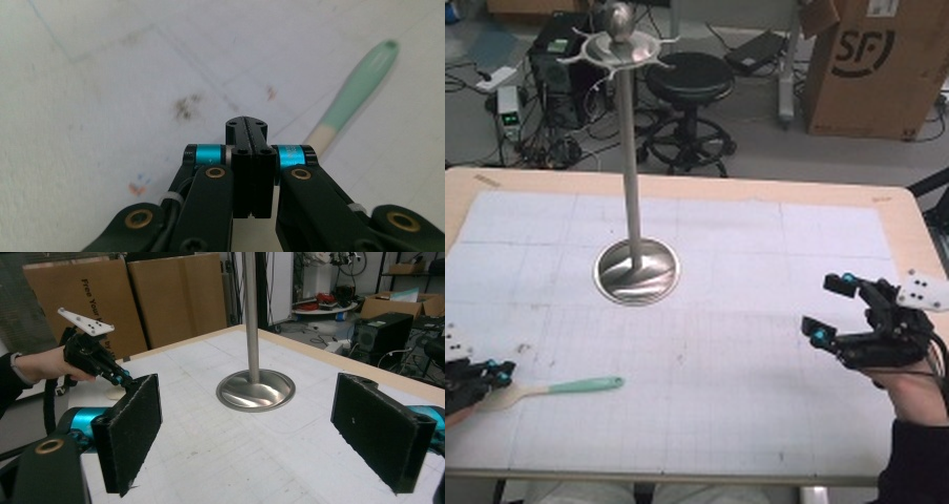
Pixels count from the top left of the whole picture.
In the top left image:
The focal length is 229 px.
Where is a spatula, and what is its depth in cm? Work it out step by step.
Pixel: (358, 86)
Opposite edges: (342, 87), (363, 103)
Span in pixels = √((363 - 342)² + (103 - 87)²) = 26 px
Real span ≈ 1.7 cm
Depth = focal length × real span / span in pixels = 229 × 1.7 / 26 = 15.0 cm
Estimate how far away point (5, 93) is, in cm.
13.5
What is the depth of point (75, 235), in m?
0.101
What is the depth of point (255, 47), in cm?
17.1
